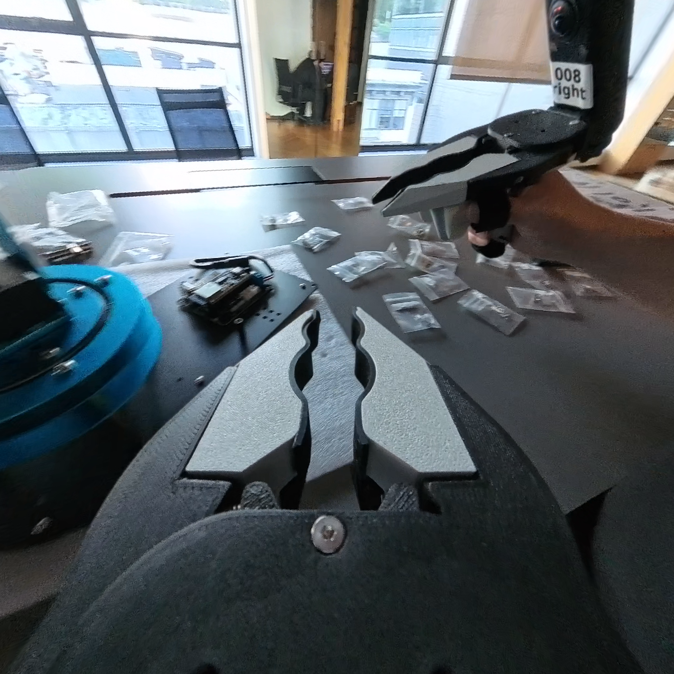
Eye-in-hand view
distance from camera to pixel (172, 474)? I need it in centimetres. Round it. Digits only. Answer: 6
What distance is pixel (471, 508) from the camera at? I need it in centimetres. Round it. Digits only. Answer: 6
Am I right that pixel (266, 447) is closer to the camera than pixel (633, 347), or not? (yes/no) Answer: yes
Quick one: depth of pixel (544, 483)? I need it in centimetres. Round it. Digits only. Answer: 6
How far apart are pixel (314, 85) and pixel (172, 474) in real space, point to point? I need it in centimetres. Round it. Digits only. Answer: 349
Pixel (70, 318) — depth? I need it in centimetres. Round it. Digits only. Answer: 15
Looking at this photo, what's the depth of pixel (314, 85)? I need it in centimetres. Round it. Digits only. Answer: 262
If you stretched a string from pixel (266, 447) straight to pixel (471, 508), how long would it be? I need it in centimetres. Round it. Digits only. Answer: 5
